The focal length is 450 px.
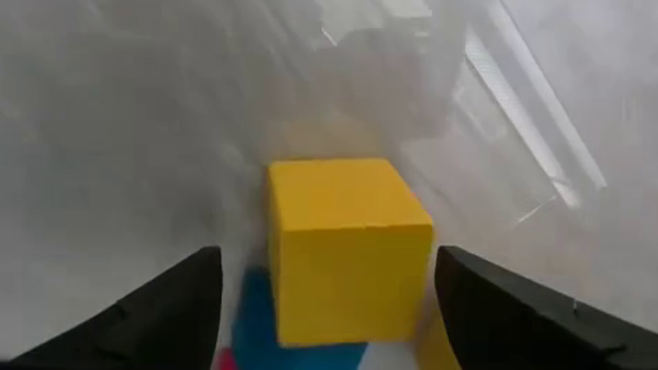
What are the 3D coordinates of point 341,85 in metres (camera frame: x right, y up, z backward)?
(0.003, 0.023, -0.107)

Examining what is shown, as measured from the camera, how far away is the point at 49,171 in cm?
10.2

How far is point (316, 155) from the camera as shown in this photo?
114 millimetres

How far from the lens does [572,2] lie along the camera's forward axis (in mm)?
109

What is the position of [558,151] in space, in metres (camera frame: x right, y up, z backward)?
(0.062, 0.009, -0.128)

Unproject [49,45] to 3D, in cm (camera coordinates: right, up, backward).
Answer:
(-5.9, 3.0, -9.0)

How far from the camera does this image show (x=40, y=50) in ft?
0.29

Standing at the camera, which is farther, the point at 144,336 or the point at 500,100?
the point at 500,100

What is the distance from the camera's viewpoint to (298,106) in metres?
0.11

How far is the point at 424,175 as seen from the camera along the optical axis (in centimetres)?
12.3

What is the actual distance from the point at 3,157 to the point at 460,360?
114 mm

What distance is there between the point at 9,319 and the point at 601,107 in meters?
0.17

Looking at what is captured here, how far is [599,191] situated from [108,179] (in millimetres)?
135

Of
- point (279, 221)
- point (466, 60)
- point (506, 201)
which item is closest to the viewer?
point (279, 221)

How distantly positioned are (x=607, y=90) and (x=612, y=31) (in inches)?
0.59

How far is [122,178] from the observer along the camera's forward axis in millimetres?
106

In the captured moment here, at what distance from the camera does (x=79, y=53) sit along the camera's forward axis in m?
0.09

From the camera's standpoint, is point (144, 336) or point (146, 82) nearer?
point (144, 336)

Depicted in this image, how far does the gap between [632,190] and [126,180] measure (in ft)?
0.46

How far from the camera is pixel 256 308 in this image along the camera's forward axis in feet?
0.39

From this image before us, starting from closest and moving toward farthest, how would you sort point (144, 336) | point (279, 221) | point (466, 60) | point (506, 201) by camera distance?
point (144, 336)
point (279, 221)
point (466, 60)
point (506, 201)

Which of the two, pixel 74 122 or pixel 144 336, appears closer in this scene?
pixel 144 336

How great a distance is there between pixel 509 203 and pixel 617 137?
0.03 meters
